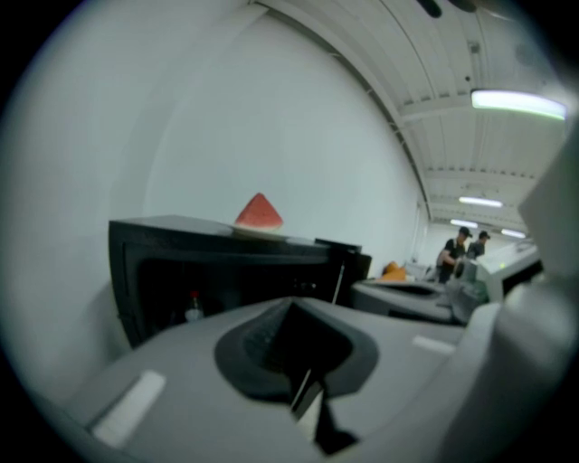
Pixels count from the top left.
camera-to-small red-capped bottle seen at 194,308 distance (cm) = 34.4
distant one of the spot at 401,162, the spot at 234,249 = spot at 401,162
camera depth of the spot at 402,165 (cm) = 157.6
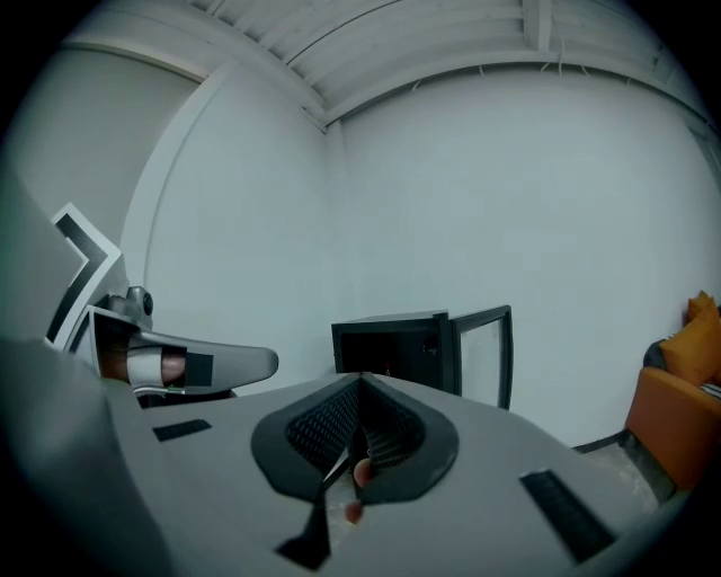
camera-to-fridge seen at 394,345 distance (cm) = 76.2
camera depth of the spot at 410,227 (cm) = 86.4
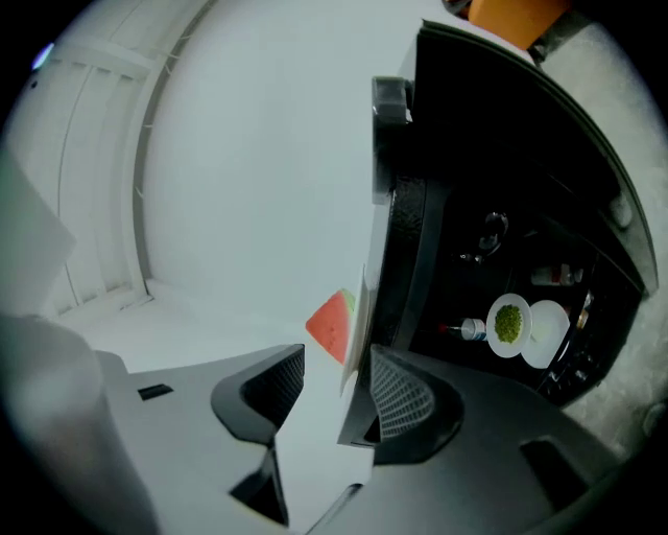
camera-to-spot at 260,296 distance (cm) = 61.1
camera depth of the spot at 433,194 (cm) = 8.1
